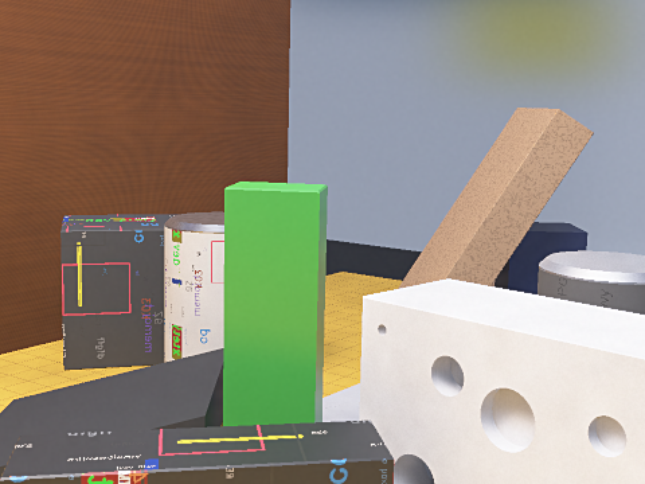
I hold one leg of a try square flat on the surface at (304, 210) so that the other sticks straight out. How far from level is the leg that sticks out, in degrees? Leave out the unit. 0
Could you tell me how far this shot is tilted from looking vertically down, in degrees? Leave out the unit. 81
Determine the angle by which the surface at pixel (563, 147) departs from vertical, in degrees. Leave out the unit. 0
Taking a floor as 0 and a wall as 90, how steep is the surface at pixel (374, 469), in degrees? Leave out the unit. 90
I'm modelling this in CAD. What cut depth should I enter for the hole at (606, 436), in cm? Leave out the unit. 0.6
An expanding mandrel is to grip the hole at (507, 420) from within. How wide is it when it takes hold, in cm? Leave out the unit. 2.6
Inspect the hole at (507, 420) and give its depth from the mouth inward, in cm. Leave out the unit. 0.9
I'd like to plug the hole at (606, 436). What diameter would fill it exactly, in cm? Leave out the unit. 1.6
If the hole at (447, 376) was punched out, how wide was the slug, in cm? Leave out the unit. 1.8
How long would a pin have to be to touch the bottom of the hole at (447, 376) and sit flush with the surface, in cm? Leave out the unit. 1.4
